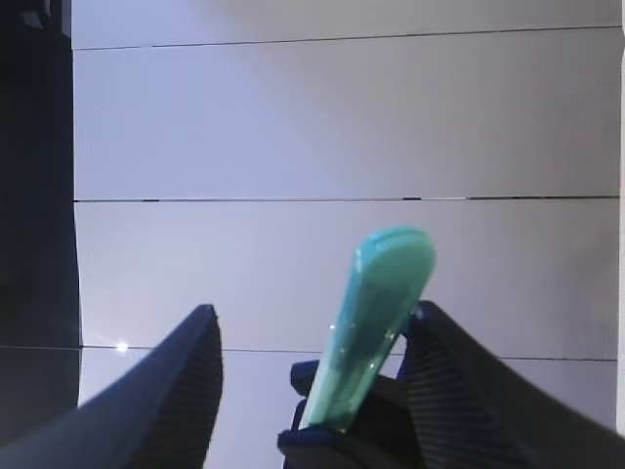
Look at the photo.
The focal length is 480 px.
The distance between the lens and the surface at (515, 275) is 1106 millimeters.
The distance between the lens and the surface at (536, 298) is 1101 millimeters.
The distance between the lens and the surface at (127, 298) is 1232 millimeters.
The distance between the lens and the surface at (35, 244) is 2702 millimeters.
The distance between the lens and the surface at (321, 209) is 1159 millimeters.
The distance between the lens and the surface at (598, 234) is 1079 millimeters.
